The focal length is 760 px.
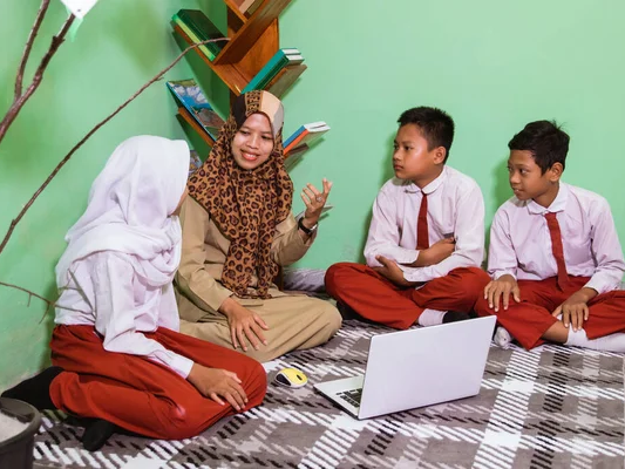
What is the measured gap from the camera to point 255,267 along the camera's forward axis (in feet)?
8.24

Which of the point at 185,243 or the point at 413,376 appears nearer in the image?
the point at 413,376

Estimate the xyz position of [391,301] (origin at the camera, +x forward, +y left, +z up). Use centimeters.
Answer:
(268, -28, -24)

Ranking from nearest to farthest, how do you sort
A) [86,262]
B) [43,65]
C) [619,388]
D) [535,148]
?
[43,65], [86,262], [619,388], [535,148]

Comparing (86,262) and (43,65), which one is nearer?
(43,65)

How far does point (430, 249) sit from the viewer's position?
2.76 meters

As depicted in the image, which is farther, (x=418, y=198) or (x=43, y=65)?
(x=418, y=198)

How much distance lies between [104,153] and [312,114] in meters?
1.00

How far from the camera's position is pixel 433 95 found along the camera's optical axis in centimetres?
300

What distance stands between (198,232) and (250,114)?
1.31ft

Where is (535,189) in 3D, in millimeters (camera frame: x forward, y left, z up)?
(2627, -769, 156)

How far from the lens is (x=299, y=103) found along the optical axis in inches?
123

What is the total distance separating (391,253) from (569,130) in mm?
845

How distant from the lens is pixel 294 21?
121 inches

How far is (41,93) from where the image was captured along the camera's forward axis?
6.82 feet

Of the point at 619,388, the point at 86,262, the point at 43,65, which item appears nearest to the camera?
the point at 43,65

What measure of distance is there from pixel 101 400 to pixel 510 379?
1142 millimetres

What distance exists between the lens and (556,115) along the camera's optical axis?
2.91 metres

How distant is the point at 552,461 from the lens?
169cm

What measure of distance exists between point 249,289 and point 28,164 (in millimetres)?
795

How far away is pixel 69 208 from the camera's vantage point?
2.24 metres

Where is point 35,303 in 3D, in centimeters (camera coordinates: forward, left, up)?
(212, 77, -19)

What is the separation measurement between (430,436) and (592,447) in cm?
37
